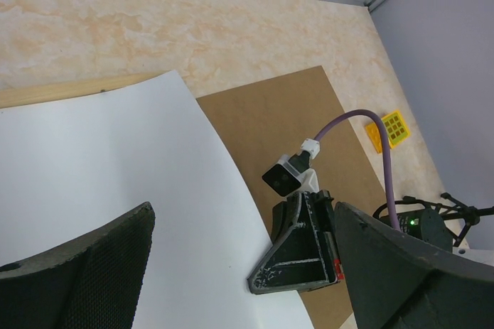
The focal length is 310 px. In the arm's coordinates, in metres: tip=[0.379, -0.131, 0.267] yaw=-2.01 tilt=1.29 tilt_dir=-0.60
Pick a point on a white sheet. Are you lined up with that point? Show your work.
White sheet: at (50, 166)
Spot straight below the gripper: (139, 257)
Offset right in the image ~ -0.106 m
Offset up in the image ~ 0.088 m
Image right, in the arm's axes = (cos(yaw), sin(yaw)) = (cos(-2.01), sin(-2.01)) = (-0.425, -0.905)
Image up, in the arm's axes = (-sin(yaw), cos(yaw)) = (0.905, -0.425)
Move = offset right * image right + offset up * image up = -0.106 * (-0.425, -0.905) + 0.088 * (0.905, -0.425) = (0.125, 0.059) m
Target = tip + move = (0.379, -0.131) + (0.125, 0.059) = (0.504, -0.072) m
Length of the move = sqrt(0.125**2 + 0.059**2) = 0.138 m
Lined up (within 0.02 m)? 0.138 >= 0.02, so no
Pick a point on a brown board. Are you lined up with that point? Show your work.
Brown board: at (271, 113)
Spot straight below the gripper: (139, 257)
Offset right in the image ~ 0.184 m
Offset up in the image ~ 0.245 m
Image right, in the arm's axes = (cos(yaw), sin(yaw)) = (cos(-2.01), sin(-2.01)) = (-0.425, -0.905)
Image up, in the arm's axes = (-sin(yaw), cos(yaw)) = (0.905, -0.425)
Move = offset right * image right + offset up * image up = 0.184 * (-0.425, -0.905) + 0.245 * (0.905, -0.425) = (0.144, -0.271) m
Target = tip + move = (0.379, -0.131) + (0.144, -0.271) = (0.523, -0.402) m
Length of the move = sqrt(0.144**2 + (-0.271)**2) = 0.307 m
Lined up (within 0.02 m)? 0.307 >= 0.02, so no
